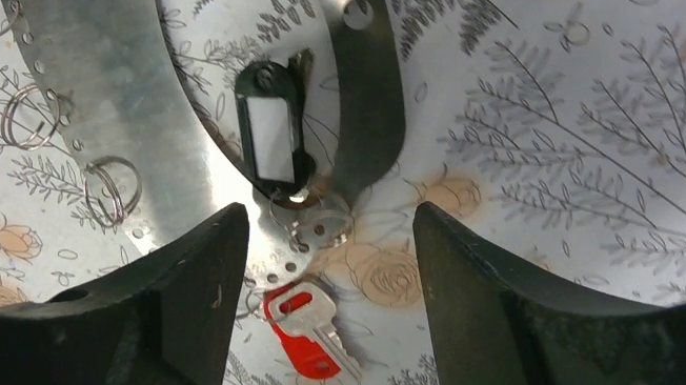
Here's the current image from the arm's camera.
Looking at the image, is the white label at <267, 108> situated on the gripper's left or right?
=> It's left for the white label at <267, 108>.
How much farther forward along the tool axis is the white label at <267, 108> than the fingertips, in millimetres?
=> Roughly 27 millimetres.
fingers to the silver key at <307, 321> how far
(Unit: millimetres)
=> Around 59 millimetres to the silver key at <307, 321>.
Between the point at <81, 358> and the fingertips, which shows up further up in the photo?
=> In the photo, the fingertips appear further up.
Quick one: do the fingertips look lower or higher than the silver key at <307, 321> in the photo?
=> The fingertips are higher in the photo.
